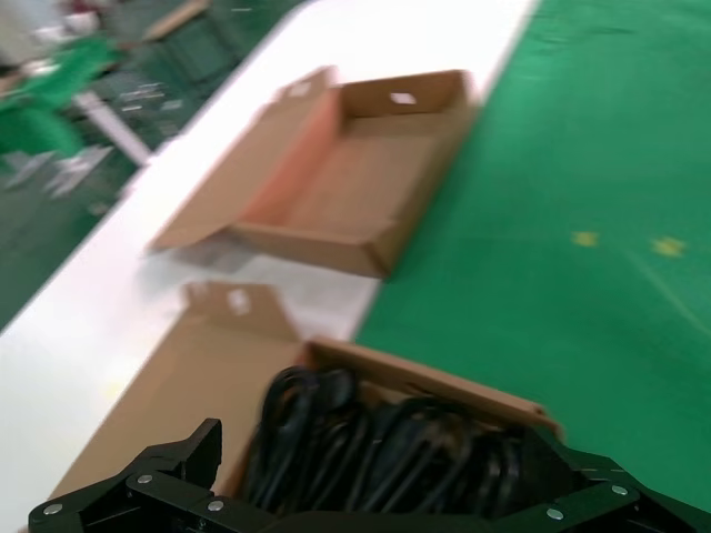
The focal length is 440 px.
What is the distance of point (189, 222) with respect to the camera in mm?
515

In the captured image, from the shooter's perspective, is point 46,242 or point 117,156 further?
point 117,156

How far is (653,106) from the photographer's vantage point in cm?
38.6

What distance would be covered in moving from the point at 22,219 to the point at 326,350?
361.0 cm

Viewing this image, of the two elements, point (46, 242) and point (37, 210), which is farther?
point (37, 210)

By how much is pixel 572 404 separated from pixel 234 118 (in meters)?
0.657

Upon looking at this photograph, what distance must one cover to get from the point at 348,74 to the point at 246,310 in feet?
1.433

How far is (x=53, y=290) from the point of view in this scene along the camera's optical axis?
2.044 ft

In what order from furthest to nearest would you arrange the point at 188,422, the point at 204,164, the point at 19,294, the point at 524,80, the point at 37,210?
1. the point at 37,210
2. the point at 19,294
3. the point at 204,164
4. the point at 524,80
5. the point at 188,422

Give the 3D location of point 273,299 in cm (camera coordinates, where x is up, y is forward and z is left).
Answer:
(-2.8, 34.4, 6.2)

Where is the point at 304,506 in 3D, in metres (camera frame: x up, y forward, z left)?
(-0.156, 0.278, 0.031)

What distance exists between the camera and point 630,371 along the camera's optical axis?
26.1 cm

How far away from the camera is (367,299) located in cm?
38.5

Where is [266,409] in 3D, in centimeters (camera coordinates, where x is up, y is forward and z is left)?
(-10.0, 29.8, 5.9)

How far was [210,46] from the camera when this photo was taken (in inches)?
137.07

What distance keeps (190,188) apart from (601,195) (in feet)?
1.733

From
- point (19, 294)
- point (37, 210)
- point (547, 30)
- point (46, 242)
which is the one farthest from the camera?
point (37, 210)

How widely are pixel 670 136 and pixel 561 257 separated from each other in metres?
0.147

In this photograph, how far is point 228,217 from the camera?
0.464m

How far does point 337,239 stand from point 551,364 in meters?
0.189

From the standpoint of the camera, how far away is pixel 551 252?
338 millimetres

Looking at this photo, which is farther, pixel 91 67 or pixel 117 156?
pixel 117 156

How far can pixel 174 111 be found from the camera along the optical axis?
324.5 centimetres
